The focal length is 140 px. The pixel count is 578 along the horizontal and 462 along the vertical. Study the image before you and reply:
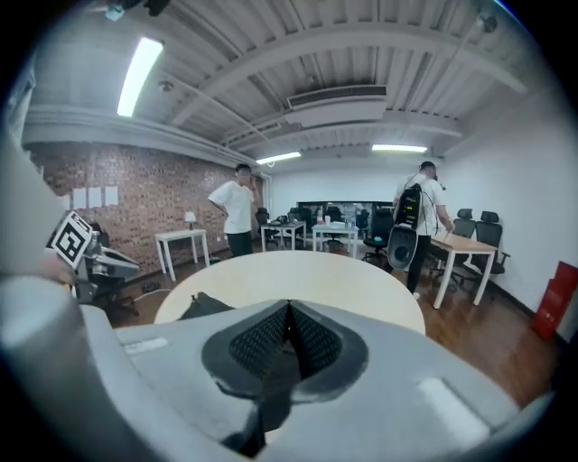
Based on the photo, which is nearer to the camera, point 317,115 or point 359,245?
point 317,115

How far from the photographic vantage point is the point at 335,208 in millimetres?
4282

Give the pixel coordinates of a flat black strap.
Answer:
(268, 398)

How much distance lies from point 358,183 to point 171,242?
5044 mm

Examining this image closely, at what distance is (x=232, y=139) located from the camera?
260.9 cm

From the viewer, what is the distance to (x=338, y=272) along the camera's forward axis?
2.187 feet

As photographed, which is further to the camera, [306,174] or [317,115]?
[306,174]

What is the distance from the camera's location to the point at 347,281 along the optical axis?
1.884ft

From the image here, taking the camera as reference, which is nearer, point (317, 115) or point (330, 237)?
point (317, 115)

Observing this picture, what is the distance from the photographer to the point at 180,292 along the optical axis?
0.451 m

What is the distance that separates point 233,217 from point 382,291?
1.607 meters

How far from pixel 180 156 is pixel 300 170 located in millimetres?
3486

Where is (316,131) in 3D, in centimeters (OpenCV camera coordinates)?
(48.9, -203.7, 234.1)

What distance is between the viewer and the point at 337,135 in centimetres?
297.9

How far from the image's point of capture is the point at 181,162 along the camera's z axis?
2.178 m

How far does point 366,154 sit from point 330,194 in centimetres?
161.8

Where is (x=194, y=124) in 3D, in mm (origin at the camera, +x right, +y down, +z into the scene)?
(-1958, -2157, 1941)

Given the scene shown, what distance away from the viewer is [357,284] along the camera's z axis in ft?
1.786
